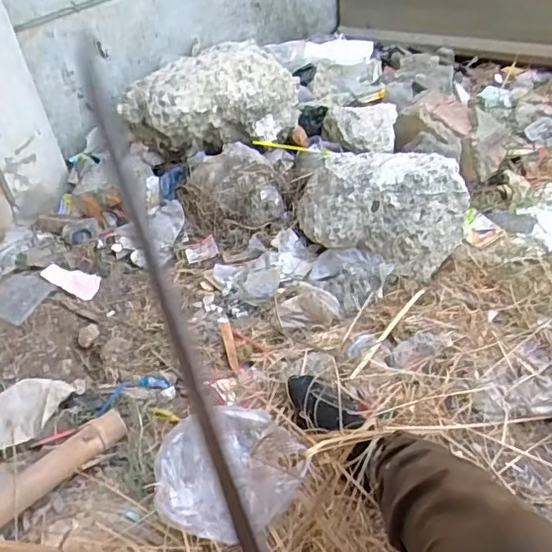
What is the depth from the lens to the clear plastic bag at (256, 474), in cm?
79.8
